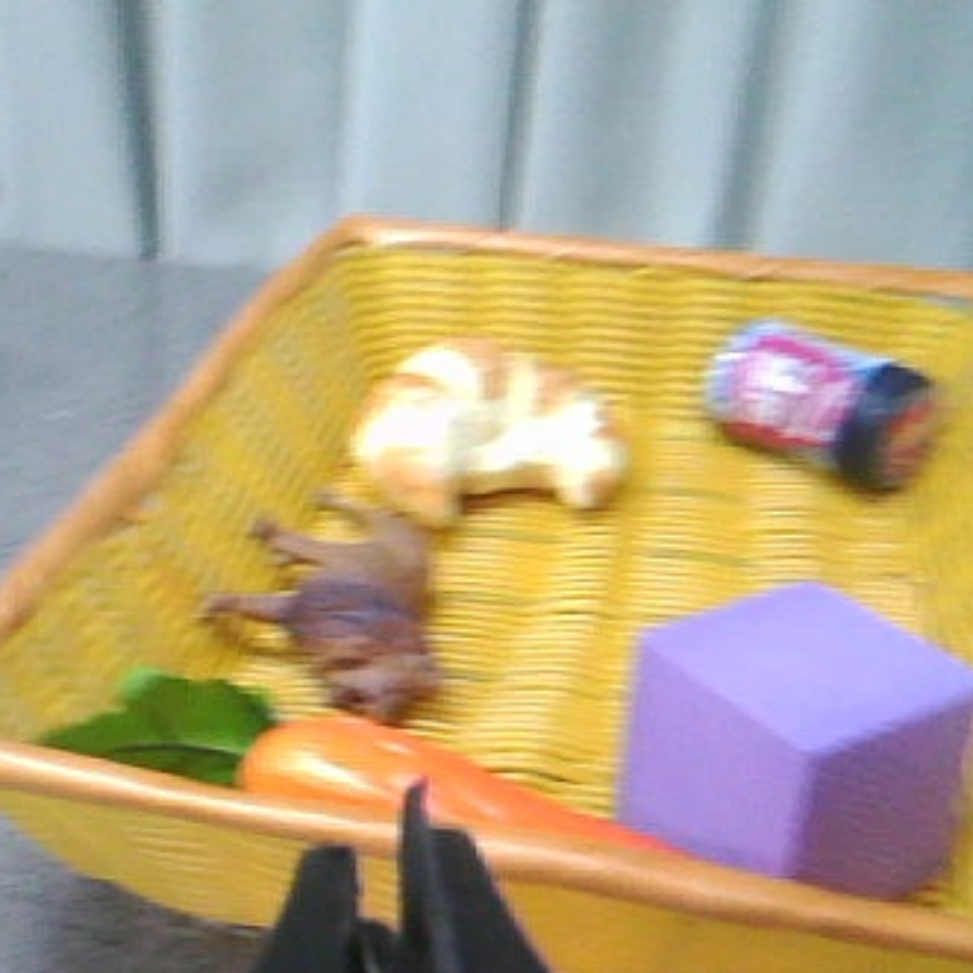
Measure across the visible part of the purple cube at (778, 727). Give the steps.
Actual span ≈ 8.0 cm
Endpoints: (631, 694), (969, 770)
Apparent span = √((969 − 631)² + (770 − 694)²) = 346 px
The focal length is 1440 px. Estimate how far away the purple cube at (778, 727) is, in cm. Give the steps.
Depth = focal length × actual span ÷ apparent span = 1440 × 8.0 ÷ 346 = 33.3 cm
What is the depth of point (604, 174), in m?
0.723
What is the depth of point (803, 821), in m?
0.320
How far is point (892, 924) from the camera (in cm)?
27.6
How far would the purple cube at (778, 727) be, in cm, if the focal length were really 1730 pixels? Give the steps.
Depth = focal length × actual span ÷ apparent span = 1730 × 8.0 ÷ 346 = 40.0 cm
